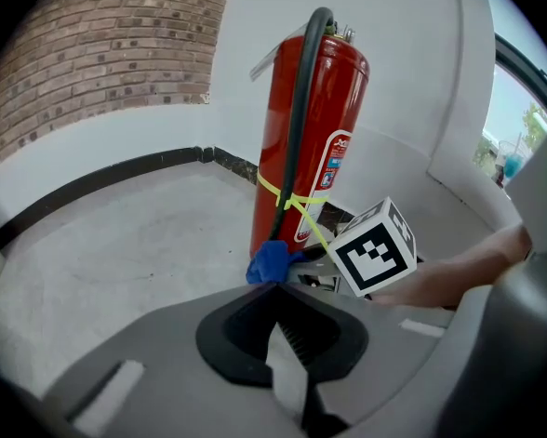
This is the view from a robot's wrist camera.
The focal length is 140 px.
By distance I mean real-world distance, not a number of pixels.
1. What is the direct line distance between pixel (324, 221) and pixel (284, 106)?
About 0.401 m
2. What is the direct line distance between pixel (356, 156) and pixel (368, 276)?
About 0.346 m
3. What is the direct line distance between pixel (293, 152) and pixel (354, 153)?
About 0.310 m
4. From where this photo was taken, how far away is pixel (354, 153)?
About 0.334 m
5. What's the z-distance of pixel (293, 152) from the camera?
About 0.130 m
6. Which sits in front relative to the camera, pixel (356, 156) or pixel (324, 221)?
Pixel (356, 156)
